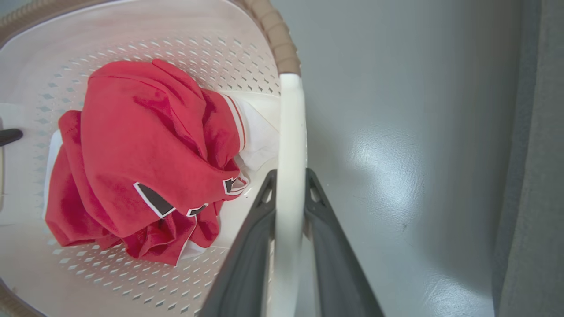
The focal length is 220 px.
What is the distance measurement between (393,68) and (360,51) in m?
0.051

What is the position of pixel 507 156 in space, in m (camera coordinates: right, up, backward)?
(0.280, 0.002, -0.255)

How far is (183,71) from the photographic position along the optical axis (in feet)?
0.612

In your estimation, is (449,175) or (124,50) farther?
(449,175)

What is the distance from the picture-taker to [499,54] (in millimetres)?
256

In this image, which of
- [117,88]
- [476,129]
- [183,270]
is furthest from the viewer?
[476,129]

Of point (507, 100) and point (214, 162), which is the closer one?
point (214, 162)

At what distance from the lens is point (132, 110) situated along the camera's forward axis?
6.44 inches

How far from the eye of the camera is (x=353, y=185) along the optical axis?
1.014 ft

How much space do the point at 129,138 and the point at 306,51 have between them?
0.868ft

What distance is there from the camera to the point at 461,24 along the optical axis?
267 millimetres

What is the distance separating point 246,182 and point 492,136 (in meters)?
0.306

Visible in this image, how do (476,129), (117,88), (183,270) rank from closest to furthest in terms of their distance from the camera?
(117,88) < (183,270) < (476,129)

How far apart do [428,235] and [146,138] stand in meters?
0.345

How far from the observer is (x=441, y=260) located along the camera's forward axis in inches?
11.08

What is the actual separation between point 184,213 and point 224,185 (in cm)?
3.9

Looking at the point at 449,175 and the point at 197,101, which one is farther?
the point at 449,175

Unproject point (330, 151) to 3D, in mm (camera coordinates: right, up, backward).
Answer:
(72, 10, -315)

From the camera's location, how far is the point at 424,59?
28.0 centimetres

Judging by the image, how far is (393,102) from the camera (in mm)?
292

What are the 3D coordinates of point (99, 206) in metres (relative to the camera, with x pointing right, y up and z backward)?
(-0.149, -0.039, -0.173)

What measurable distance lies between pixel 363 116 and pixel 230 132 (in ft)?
0.646

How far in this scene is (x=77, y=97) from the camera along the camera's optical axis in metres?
0.210
